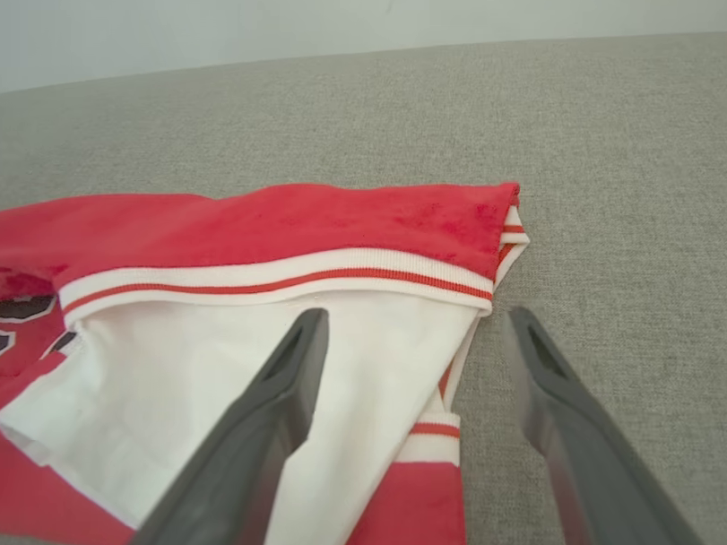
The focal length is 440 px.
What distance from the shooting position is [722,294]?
0.487 ft

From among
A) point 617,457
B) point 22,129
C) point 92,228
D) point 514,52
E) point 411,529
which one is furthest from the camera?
point 22,129

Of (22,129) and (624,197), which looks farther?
(22,129)

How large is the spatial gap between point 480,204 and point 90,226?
172 millimetres

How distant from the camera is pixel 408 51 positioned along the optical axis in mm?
365

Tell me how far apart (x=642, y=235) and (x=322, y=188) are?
5.54 inches

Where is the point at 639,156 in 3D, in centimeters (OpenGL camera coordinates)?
(13.8, 5.9, -20.8)

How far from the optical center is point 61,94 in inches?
17.43

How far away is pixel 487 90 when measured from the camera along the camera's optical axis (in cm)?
28.5

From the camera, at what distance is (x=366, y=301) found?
0.537 feet

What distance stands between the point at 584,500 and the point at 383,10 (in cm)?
57.0

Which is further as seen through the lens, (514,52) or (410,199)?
(514,52)

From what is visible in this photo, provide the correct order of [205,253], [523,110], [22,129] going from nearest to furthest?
[205,253] < [523,110] < [22,129]

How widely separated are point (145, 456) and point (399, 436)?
8.0cm

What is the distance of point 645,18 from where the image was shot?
450 millimetres

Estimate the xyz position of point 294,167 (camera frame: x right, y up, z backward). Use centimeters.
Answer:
(-3.7, 5.8, -25.8)

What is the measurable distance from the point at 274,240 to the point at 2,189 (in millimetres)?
237

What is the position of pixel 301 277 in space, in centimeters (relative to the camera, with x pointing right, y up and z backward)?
(-2.2, -0.2, -16.8)

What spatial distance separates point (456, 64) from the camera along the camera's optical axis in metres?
0.33

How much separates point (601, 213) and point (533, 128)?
3.05 inches

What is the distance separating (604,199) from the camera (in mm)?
192

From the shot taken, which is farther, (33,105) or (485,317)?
(33,105)

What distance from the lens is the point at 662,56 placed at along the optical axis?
0.930 ft
